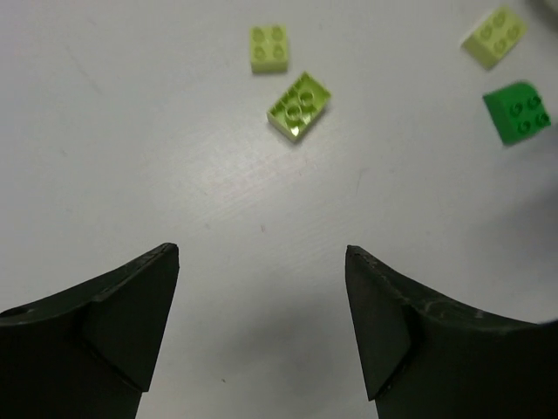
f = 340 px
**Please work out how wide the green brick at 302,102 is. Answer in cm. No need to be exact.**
3 centimeters

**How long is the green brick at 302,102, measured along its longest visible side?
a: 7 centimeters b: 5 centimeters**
b: 5 centimeters

